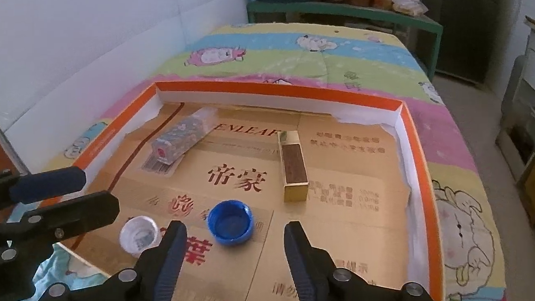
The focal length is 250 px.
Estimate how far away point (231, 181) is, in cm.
19.9
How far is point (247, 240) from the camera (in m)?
0.163
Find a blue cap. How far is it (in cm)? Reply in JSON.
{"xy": [229, 220], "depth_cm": 17.0}
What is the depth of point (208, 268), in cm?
15.2
